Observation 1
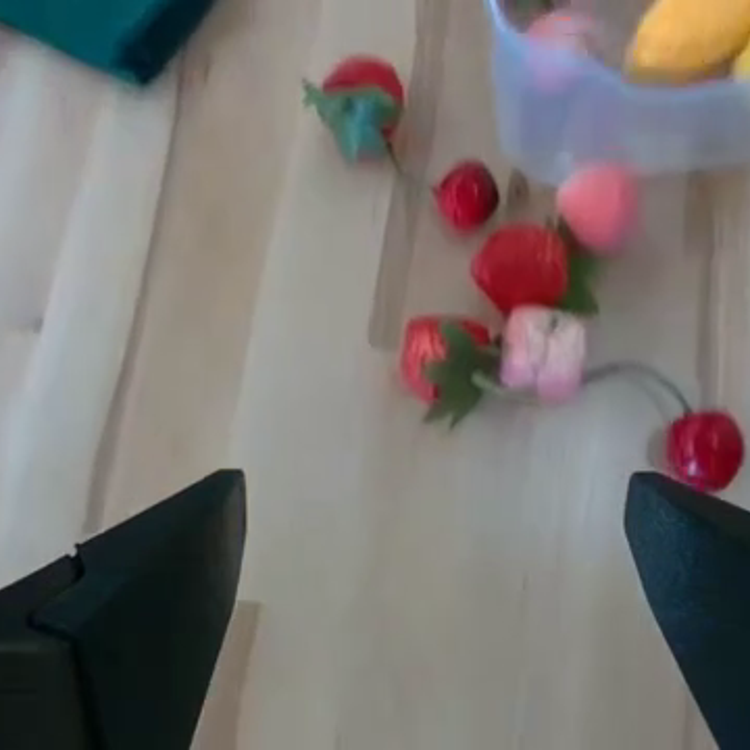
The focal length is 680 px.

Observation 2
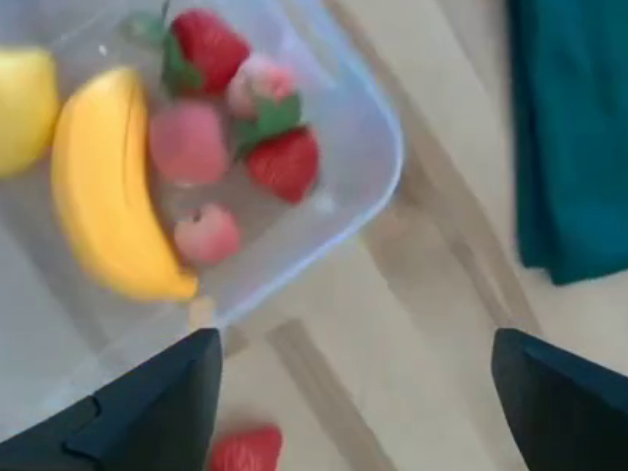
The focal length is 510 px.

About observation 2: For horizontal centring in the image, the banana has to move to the right.
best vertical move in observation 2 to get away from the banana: down
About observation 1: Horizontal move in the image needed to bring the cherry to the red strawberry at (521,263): left.
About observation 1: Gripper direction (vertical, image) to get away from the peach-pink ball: down.
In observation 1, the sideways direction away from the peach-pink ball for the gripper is left.
